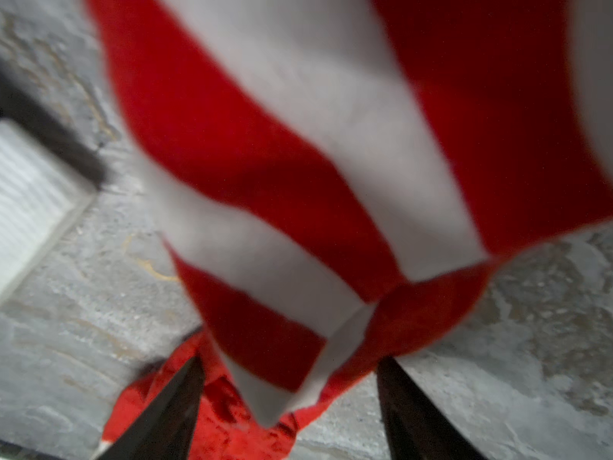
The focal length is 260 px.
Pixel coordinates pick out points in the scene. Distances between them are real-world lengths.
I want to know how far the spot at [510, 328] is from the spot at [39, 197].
0.16 m

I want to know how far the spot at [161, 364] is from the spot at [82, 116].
0.09 m

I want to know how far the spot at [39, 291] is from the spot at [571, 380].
0.21 m

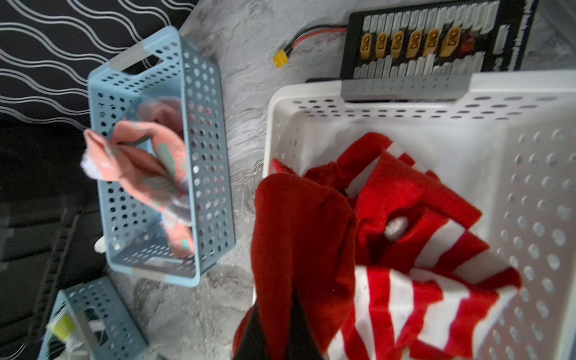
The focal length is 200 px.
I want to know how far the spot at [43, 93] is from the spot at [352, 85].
0.51 m

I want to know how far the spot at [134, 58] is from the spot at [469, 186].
0.42 m

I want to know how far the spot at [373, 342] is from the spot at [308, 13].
0.32 m

